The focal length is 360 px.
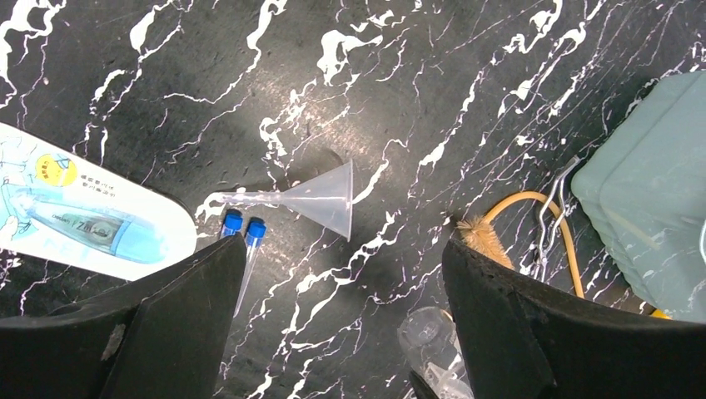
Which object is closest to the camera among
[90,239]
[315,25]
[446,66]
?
[90,239]

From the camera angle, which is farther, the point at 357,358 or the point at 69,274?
the point at 357,358

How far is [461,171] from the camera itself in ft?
1.115

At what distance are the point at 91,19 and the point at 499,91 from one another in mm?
317

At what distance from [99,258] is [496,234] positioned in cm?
35.5

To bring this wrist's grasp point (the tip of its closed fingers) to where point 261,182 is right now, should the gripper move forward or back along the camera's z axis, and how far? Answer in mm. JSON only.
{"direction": "forward", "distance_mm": 133}

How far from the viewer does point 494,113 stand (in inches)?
13.14

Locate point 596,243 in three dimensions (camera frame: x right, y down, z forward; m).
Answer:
(0.304, 0.050, 0.433)

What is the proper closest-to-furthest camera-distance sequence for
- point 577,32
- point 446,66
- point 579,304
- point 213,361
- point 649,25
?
point 579,304, point 213,361, point 446,66, point 577,32, point 649,25

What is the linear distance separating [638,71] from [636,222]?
0.182 metres

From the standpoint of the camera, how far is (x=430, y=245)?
35.2 centimetres

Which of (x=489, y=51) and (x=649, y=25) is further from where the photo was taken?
(x=649, y=25)

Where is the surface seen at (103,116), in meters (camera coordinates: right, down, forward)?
(-0.161, -0.057, 0.235)

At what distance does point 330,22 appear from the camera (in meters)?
0.265

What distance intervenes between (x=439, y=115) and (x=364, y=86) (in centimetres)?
7.5

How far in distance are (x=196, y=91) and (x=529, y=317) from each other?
0.246 metres

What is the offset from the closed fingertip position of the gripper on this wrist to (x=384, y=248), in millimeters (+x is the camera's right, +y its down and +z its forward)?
(37, 24, 186)

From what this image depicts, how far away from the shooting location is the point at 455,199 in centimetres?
34.7

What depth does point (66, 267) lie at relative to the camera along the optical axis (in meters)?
0.253

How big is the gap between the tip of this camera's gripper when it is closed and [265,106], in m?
0.158

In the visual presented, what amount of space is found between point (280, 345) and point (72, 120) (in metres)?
0.240

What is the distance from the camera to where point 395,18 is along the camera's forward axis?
0.918ft

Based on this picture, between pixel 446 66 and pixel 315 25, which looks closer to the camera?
pixel 315 25

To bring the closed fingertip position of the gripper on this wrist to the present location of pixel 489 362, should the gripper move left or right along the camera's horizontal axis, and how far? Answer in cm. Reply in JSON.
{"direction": "right", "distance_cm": 4.3}

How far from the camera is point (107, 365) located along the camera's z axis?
6.6 centimetres

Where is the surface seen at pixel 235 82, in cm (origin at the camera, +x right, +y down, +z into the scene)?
(-7.9, -8.6, 25.6)

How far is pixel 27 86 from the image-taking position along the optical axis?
0.219 m
